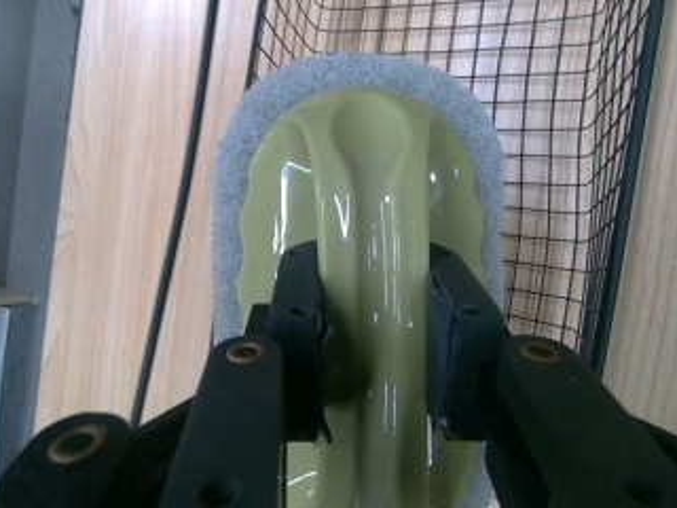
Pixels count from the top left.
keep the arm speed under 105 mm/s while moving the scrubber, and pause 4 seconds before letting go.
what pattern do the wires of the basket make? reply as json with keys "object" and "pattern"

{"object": "basket", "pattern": "grid"}

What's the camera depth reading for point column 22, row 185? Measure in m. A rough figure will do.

1.31 m

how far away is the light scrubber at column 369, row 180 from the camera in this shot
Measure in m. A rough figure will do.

0.09 m

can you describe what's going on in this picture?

a black two-fingered gripper is positioned around the green handle of a scrubber with a grey pad. behind it there's a dark wire basket on a light wood-look surface, with a grey strip along the left side.

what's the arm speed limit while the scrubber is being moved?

the arm has to stay under 105 mm/s.

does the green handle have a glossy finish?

yes, it's glossy and you can see bright reflections on it.

